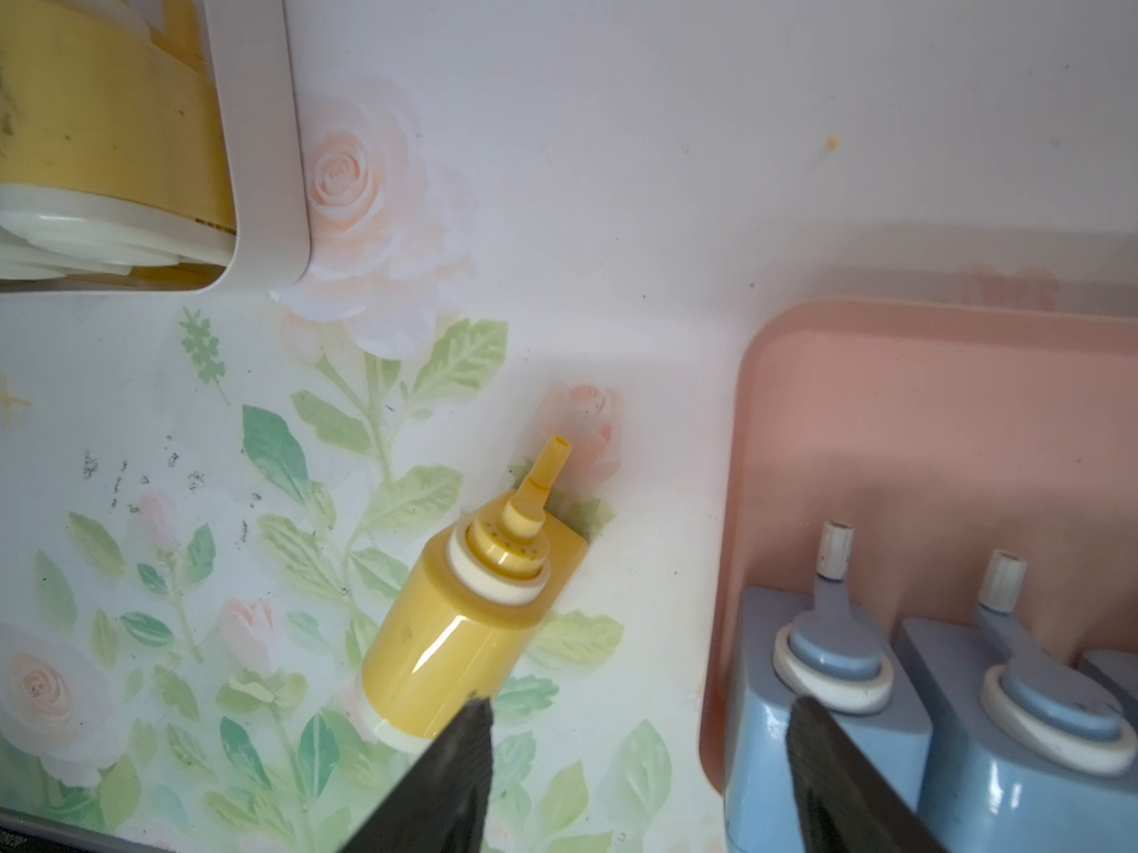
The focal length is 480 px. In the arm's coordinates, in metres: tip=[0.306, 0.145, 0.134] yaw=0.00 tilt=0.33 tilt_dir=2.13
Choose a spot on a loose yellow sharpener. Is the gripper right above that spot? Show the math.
Loose yellow sharpener: pixel (451, 641)
Where the gripper would land: (691, 513)
Gap right in the picture: about -0.068 m
Gap up in the picture: about -0.016 m
Picture right, in the arm's axes = (cos(yaw), sin(yaw)) = (cos(0.00), sin(0.00)) = (1.000, 0.000)
Picture up, in the arm's axes = (-sin(yaw), cos(yaw)) = (0.000, 1.000)
Move = gap right * picture right + gap up * picture up = -0.068 * (1.000, 0.000) + (-0.016) * (0.000, 1.000) = (-0.068, -0.016) m
New position = tip + move = (0.306, 0.145) + (-0.068, -0.016) = (0.238, 0.129) m
Distance to move = sqrt((-0.068)^2 + (-0.016)^2) = 0.070 m
Lined up (within 0.02 m)? 0.070 >= 0.02, so no
